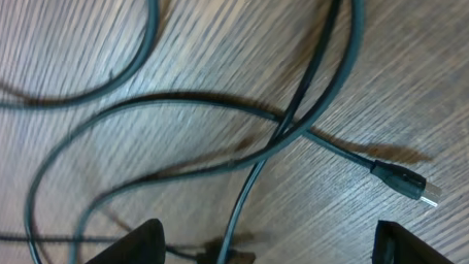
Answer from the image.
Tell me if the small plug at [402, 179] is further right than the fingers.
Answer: Yep
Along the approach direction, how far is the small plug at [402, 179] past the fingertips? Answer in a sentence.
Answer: The remaining forward travel before the fingers are even with the small plug at [402, 179] is 3.9 cm.
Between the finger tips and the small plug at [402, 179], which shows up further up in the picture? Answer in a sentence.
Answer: In the picture, the small plug at [402, 179] appears further up.
